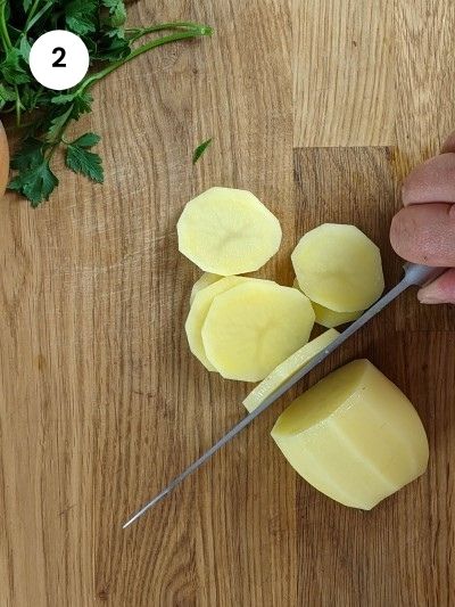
**How much is the width of the parsley stem near (x=141, y=51)?**
0.3 centimetres

**Let's figure out how wide the green herb leaf near (x=35, y=182) is.
a. 2.3 centimetres
b. 3.5 centimetres**
a

**Need depth of the parsley stem near (x=141, y=51) from the camera.
a. 66.6 centimetres
b. 37.6 centimetres**
a

**The peeled potato near (x=354, y=436): how wide?
a. 6.7 centimetres
b. 3.5 centimetres
c. 12.9 centimetres
d. 24.8 centimetres**
a

